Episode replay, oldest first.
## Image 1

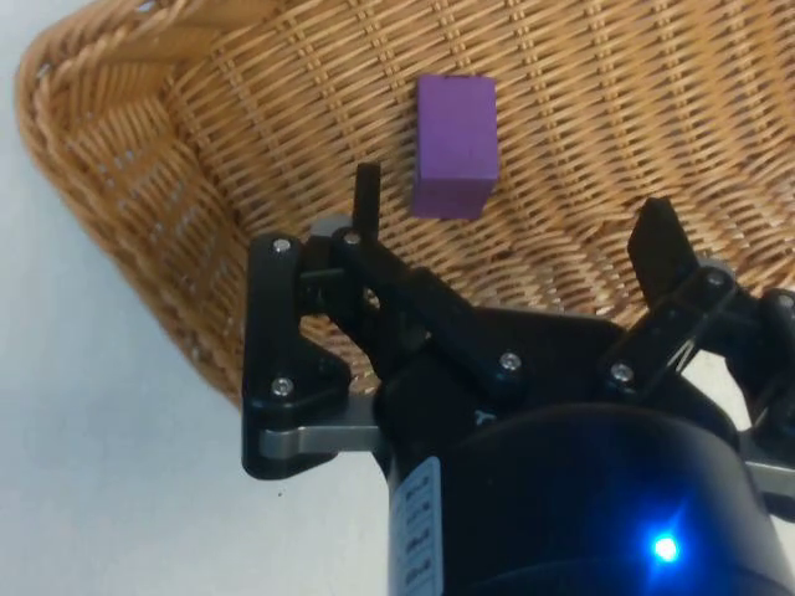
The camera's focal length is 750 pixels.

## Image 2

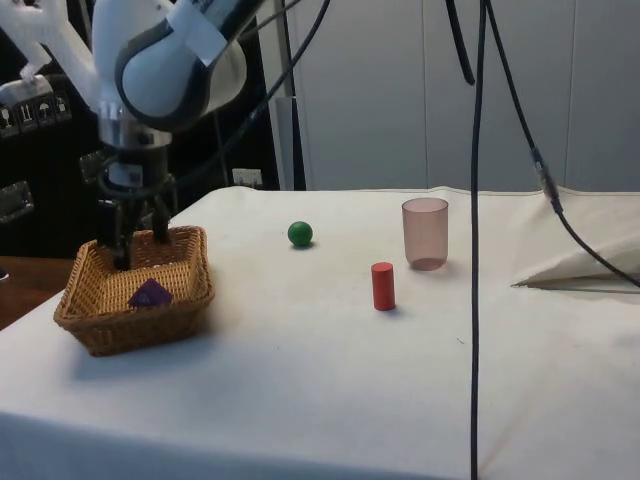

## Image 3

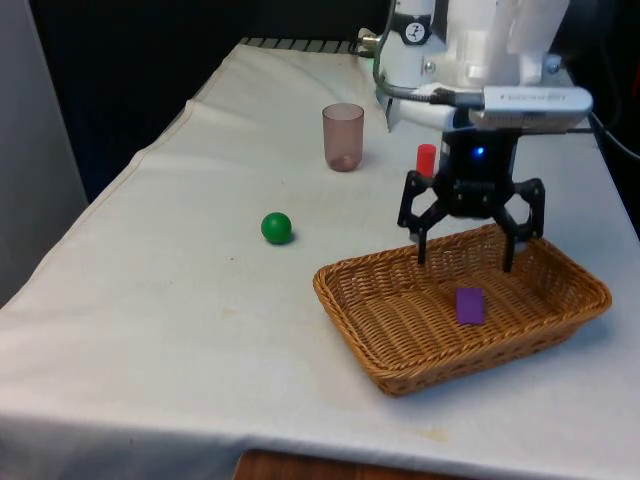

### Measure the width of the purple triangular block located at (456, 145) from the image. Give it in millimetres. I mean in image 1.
31

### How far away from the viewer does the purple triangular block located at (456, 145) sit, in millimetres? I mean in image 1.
287

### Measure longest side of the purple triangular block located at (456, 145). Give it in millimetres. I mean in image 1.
59

